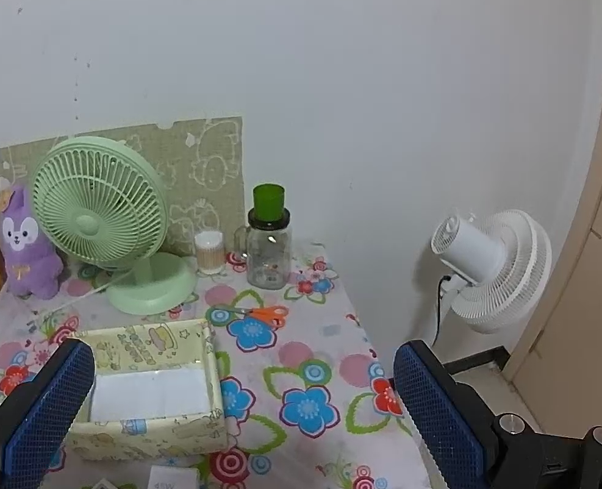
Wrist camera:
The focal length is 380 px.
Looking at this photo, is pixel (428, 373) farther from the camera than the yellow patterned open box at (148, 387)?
Nope
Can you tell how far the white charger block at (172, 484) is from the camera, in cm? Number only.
34
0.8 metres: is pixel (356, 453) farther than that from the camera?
Nope
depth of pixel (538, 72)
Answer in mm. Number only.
736
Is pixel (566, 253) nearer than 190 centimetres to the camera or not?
Yep
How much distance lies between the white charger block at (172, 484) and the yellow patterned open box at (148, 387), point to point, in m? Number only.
0.16
